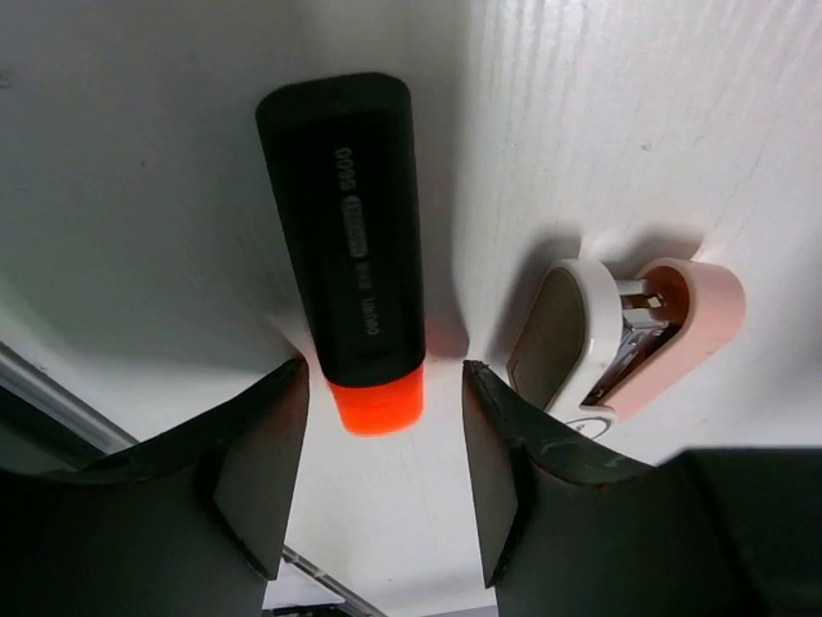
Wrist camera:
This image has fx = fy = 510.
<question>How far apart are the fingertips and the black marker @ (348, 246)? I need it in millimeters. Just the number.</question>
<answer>62</answer>
